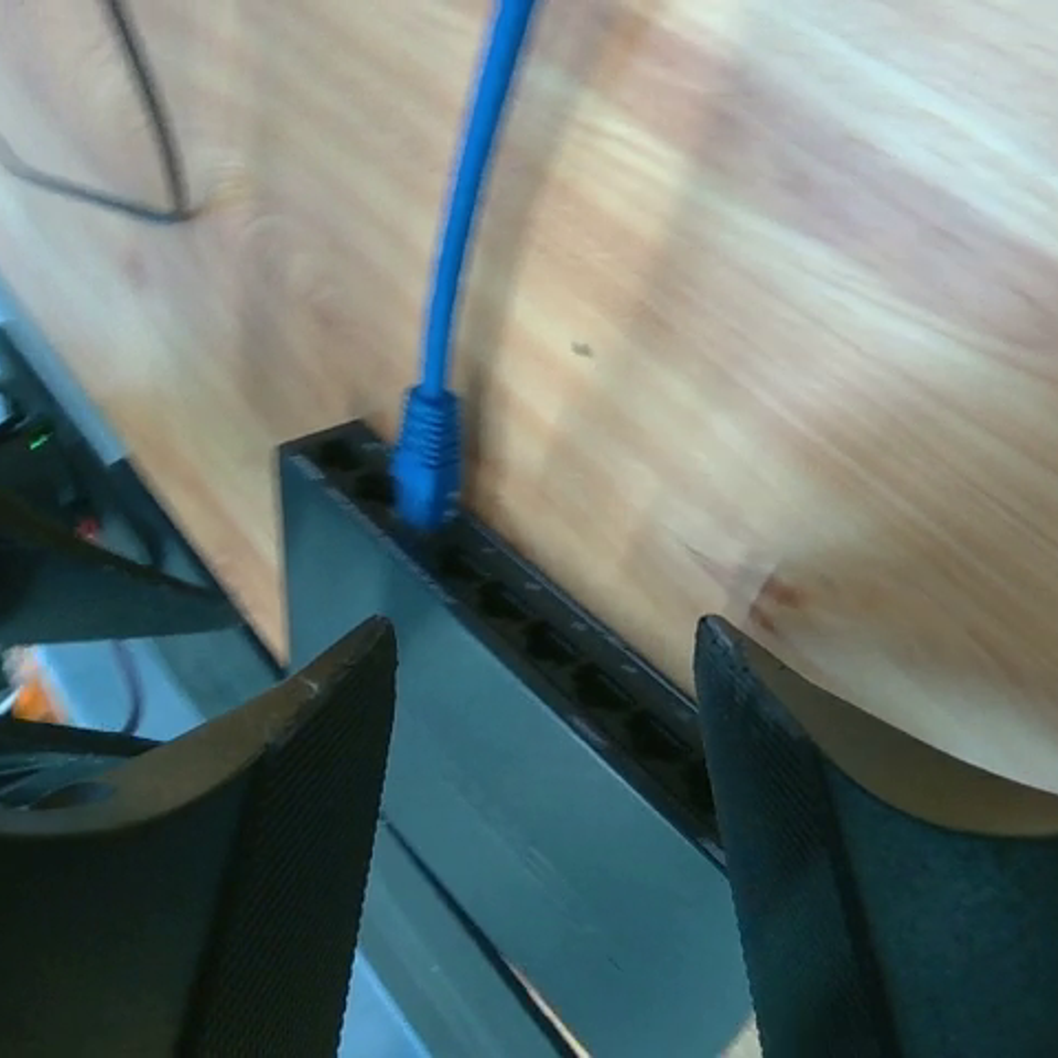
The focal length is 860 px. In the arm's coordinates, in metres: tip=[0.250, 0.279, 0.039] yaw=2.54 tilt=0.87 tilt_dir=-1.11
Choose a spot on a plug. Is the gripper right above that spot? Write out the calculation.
Plug: pixel (426, 457)
Spot straight below the gripper: (649, 583)
Error right in the image ≈ -0.048 m
Error up in the image ≈ 0.017 m
Image right, in the arm's axes = (cos(yaw), sin(yaw)) = (cos(2.54), sin(2.54)) = (-0.824, 0.566)
Image up, in the arm's axes = (-sin(yaw), cos(yaw)) = (-0.566, -0.824)
Move = error right * image right + error up * image up = -0.048 * (-0.824, 0.566) + 0.017 * (-0.566, -0.824) = (0.030, -0.041) m
New position = tip + move = (0.250, 0.279) + (0.030, -0.041) = (0.280, 0.238) m
Distance to move = sqrt(0.030^2 + (-0.041)^2) = 0.051 m
Lined up (within 0.02 m)? 0.051 >= 0.02, so no
